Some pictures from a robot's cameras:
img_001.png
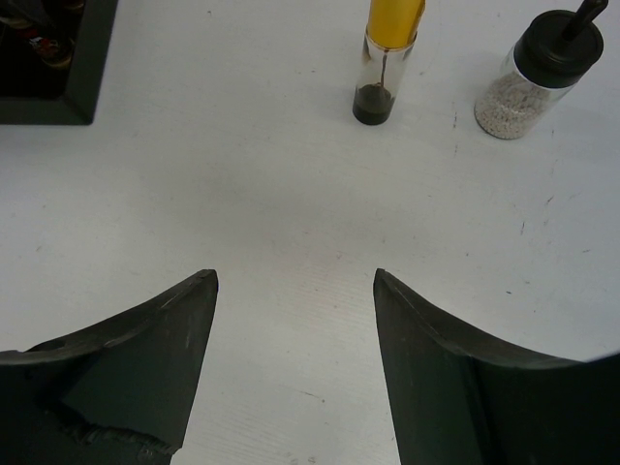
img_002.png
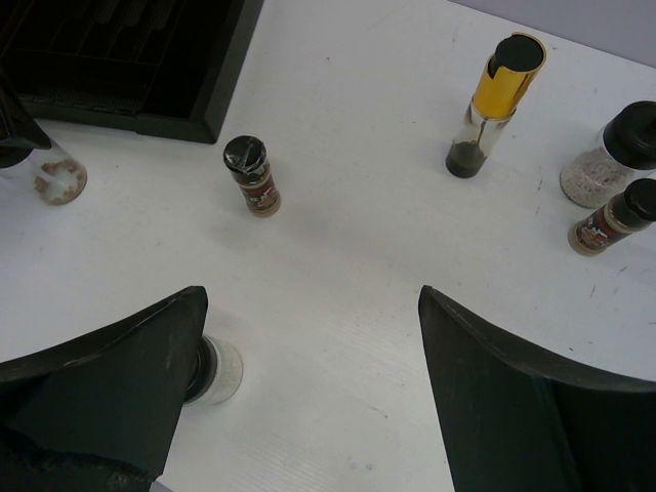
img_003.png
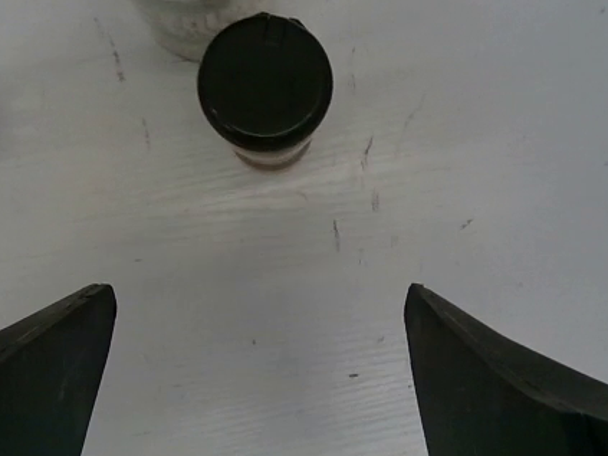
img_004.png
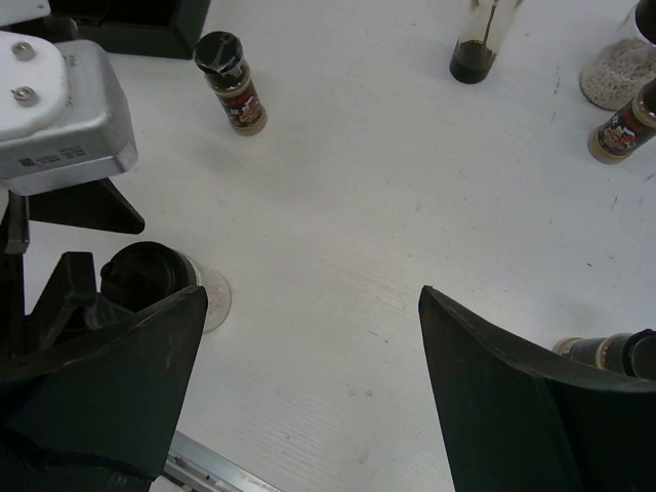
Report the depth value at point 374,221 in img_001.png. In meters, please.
around 0.380 m
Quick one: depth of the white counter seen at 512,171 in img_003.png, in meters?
around 0.279 m
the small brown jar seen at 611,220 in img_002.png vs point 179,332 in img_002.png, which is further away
the small brown jar seen at 611,220 in img_002.png
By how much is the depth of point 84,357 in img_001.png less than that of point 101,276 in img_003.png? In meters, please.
0.204 m
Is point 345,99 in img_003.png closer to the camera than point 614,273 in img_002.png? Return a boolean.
true
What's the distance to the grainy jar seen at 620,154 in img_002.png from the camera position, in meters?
around 0.376 m
